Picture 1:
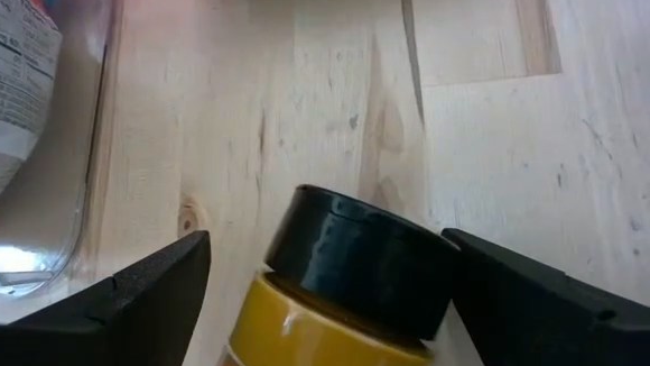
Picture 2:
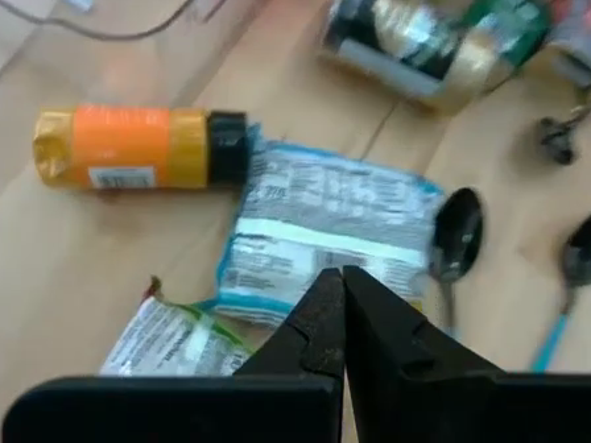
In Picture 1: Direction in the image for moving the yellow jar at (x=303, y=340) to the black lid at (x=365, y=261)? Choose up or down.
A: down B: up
B
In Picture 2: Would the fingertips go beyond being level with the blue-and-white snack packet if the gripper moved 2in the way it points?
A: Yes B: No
B
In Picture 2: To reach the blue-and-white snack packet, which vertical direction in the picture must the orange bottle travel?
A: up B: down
B
